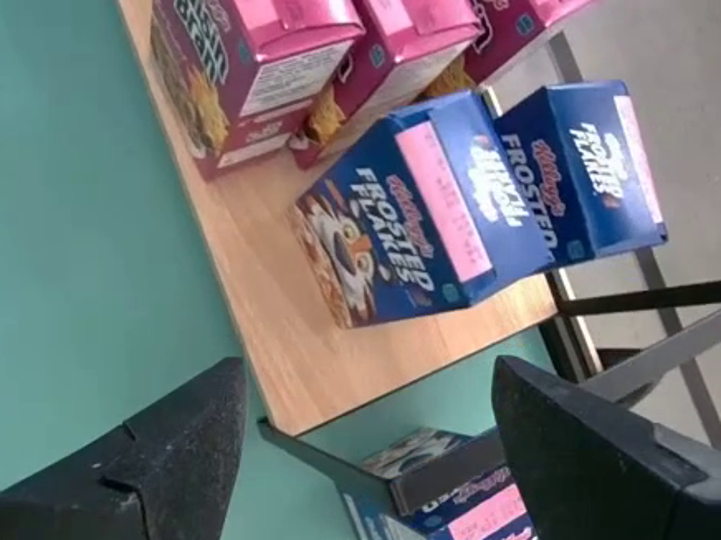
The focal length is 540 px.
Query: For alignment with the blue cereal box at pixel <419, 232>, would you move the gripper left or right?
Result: Right.
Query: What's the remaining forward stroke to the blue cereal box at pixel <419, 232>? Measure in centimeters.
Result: 9.8 cm.
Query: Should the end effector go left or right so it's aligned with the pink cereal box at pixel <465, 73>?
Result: Right.
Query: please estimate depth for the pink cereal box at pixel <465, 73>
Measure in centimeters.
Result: 25.1 cm.
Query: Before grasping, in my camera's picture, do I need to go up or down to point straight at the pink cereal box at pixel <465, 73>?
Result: Up.
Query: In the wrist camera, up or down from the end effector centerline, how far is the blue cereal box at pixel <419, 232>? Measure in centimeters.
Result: Up by 0.9 cm.
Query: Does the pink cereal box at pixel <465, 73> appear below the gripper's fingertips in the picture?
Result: No.
